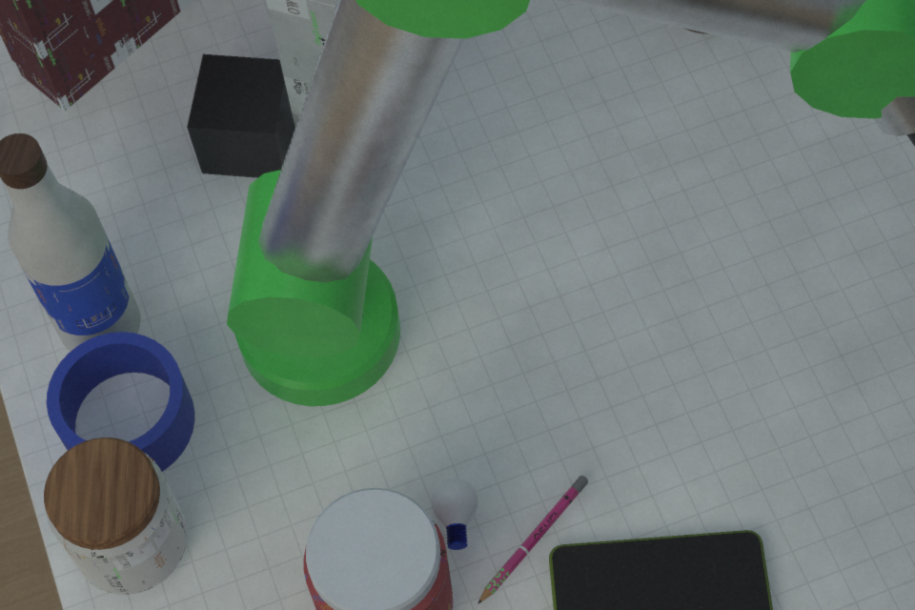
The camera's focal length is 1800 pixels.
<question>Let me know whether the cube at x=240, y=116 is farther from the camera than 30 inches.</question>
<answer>Yes</answer>
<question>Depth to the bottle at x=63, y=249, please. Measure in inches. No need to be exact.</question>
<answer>46</answer>
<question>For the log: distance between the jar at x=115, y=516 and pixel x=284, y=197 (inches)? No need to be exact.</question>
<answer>9</answer>
